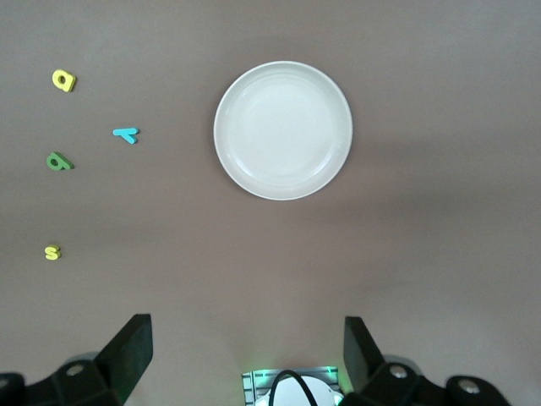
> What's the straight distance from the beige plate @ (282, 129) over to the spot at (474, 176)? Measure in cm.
roughly 32.0cm
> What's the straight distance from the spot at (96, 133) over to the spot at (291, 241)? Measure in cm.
roughly 34.7cm
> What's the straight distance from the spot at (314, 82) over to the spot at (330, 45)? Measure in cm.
roughly 5.5cm
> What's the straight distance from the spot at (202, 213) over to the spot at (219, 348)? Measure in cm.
roughly 28.6cm
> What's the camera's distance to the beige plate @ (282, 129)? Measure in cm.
roughly 48.8cm
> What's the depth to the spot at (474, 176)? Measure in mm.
roughly 523mm
